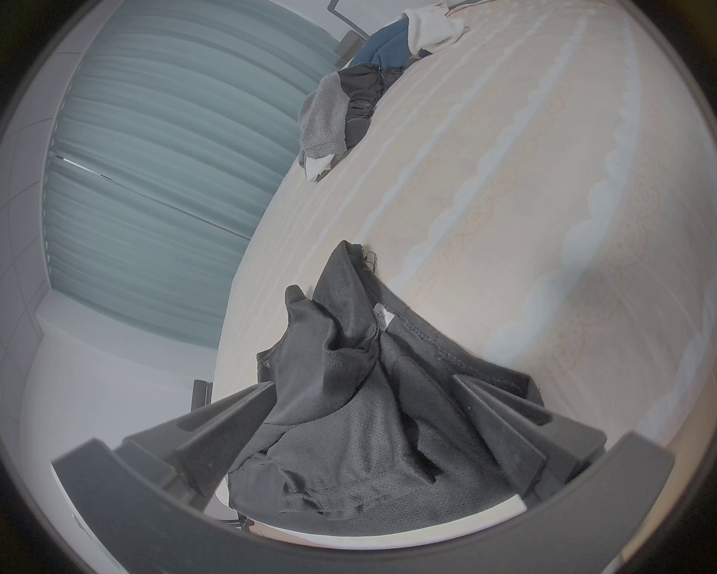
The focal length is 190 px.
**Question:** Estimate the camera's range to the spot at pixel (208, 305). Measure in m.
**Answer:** Close to 1.867 m.

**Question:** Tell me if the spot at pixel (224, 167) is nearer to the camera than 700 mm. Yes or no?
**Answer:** No.

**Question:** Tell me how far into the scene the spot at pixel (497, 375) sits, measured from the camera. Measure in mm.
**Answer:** Roughly 71 mm.

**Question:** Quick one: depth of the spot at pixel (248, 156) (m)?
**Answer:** Approximately 1.173 m.

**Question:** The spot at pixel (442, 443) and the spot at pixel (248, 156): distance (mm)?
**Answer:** Close to 1761 mm.

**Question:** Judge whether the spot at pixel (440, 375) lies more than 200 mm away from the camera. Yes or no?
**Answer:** No.

